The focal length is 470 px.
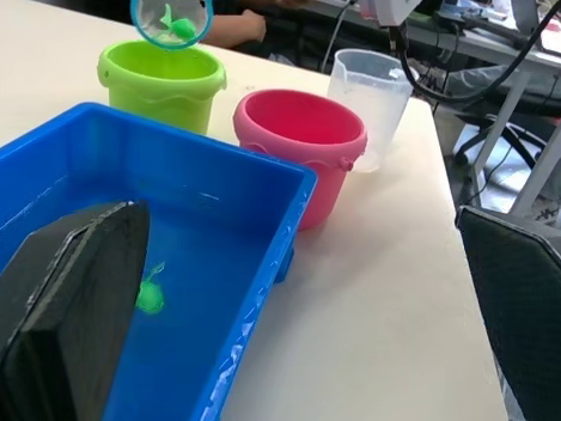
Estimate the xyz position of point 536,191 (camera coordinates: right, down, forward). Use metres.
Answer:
(0.710, -0.051, 1.270)

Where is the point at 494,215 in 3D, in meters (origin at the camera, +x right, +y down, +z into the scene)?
(0.039, 0.001, 0.084)

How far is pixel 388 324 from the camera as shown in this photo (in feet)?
1.018

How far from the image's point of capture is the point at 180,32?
40.4 centimetres

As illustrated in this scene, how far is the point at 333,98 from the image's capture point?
1.468 feet

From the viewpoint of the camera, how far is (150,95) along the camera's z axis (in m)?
0.365

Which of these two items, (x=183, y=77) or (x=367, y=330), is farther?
(x=183, y=77)

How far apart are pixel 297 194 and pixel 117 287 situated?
8.52 inches

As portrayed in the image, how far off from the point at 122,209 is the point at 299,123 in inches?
12.81

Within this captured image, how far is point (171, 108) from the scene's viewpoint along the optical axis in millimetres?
373

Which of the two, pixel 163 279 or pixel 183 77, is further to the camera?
pixel 183 77

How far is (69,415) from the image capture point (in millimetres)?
63

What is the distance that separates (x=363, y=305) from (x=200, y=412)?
177 mm

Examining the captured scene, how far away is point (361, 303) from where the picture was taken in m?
0.324

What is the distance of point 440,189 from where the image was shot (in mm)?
486

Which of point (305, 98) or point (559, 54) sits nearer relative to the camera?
point (305, 98)

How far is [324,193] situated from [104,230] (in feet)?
0.949

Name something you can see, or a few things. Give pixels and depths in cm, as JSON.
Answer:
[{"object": "cup", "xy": [370, 103], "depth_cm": 42.8}]
